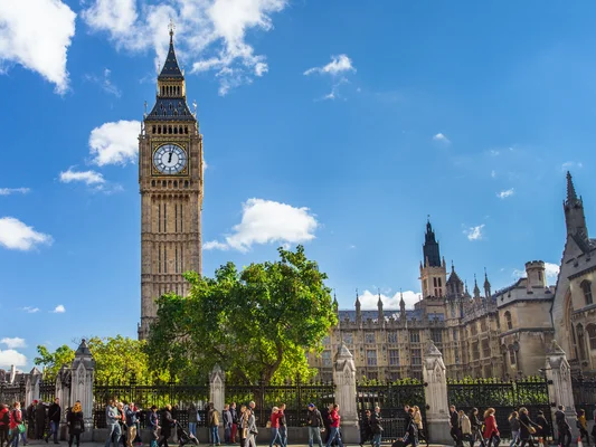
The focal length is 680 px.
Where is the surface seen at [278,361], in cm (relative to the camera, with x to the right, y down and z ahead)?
(-95, 689, 3377)

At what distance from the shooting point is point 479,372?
73686mm

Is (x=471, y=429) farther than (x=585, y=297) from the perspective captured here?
No

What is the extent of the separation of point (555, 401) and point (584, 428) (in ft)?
5.54

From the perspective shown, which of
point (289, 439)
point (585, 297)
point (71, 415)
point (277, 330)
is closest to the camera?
point (71, 415)

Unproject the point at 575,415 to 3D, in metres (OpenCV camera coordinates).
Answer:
(10.92, 7.56, 26.84)

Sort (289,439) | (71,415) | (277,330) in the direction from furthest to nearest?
(277,330)
(289,439)
(71,415)

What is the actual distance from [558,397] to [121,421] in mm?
16949

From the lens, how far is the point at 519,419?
22.0 metres

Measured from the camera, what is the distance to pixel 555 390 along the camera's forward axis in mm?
27223

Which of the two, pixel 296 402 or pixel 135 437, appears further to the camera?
pixel 296 402

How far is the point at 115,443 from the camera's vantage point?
2048cm

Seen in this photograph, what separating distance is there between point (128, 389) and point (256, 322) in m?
8.57

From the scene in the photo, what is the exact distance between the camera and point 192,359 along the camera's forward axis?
36.5m

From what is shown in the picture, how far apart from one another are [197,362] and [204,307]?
2.89 metres

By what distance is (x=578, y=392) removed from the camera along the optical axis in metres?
29.1

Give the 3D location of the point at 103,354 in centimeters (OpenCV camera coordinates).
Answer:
(-1431, 967, 4967)

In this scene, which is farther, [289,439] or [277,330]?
[277,330]

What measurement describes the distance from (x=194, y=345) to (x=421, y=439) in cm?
1550

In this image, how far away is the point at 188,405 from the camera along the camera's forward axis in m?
28.0

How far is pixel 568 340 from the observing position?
170 feet

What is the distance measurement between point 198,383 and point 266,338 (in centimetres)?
429

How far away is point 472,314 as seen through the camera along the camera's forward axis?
247 ft
